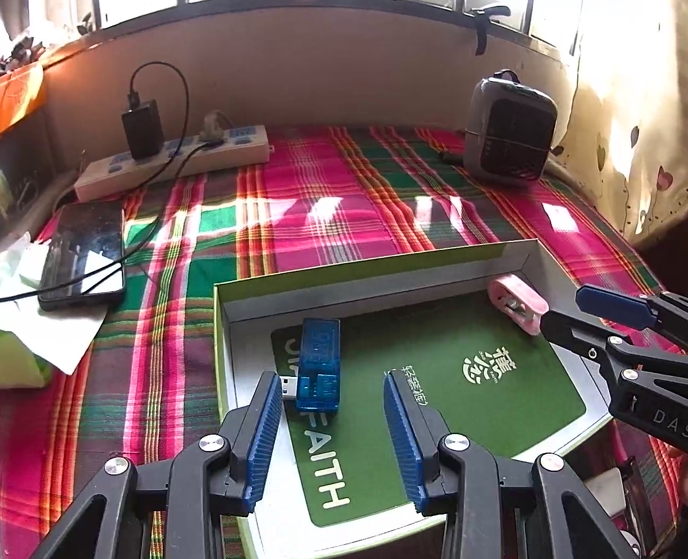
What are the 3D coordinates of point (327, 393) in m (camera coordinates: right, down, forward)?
(-0.008, 0.058, 0.158)

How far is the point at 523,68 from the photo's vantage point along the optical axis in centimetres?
43.4

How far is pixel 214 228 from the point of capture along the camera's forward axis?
0.27 metres

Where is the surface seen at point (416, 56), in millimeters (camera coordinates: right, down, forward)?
(116, -350, 416)

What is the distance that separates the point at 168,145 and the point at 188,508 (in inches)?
16.87

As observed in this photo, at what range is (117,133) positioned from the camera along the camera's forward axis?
38.8 cm

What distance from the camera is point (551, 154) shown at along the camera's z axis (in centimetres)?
48.8

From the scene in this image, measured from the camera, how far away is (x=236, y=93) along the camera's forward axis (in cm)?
40.9

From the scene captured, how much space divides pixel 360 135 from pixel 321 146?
0.07 m

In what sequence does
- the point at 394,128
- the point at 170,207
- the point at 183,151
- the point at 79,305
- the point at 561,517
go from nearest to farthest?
the point at 561,517, the point at 79,305, the point at 170,207, the point at 183,151, the point at 394,128

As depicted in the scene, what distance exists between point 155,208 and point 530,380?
14.37 inches

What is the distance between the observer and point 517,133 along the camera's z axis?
1.066ft

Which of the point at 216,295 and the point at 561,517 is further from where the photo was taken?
the point at 216,295

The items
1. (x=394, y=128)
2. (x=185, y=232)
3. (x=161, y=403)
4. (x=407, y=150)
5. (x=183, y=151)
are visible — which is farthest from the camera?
(x=394, y=128)

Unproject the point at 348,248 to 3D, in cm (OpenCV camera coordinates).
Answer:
(0.4, -2.5, 26.0)

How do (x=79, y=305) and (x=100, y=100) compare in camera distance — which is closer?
(x=79, y=305)

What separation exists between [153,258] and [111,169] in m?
0.19

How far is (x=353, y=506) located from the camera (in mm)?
128

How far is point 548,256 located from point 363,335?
161 millimetres

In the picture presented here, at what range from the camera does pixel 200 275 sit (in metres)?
0.23

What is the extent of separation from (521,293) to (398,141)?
0.32m

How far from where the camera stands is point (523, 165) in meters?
0.35

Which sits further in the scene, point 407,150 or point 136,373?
point 407,150
